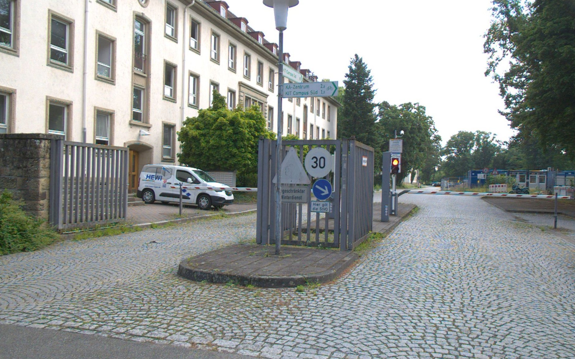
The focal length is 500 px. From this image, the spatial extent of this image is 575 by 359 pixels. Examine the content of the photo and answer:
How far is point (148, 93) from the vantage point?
27.9m

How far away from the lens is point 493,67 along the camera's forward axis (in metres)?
51.9

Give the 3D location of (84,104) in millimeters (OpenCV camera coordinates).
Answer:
(-9306, -3302, 22893)

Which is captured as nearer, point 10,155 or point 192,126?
point 10,155

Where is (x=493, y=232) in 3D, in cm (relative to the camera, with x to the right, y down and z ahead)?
(614, 151, 1483)

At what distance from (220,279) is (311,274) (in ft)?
4.19

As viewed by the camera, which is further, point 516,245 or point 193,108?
point 193,108

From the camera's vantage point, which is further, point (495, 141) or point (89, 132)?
point (495, 141)

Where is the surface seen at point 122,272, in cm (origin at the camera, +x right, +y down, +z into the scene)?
(-258, 139, 780)

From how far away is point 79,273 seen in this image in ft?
25.9

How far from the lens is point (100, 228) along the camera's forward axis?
1350 cm

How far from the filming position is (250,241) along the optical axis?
1163 cm

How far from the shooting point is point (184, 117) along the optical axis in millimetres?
31453

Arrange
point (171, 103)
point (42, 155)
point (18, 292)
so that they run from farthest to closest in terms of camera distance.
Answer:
point (171, 103)
point (42, 155)
point (18, 292)

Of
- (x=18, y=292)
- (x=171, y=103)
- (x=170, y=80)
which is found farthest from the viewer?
(x=170, y=80)

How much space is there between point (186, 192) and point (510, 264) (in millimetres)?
15614

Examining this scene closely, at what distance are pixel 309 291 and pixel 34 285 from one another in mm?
3827

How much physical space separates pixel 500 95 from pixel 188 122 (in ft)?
122

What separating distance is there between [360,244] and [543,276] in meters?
3.53

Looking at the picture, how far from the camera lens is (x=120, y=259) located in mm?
9248

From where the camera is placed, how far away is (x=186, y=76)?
31.8 metres

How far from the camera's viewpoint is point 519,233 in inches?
586

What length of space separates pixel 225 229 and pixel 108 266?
6307 mm
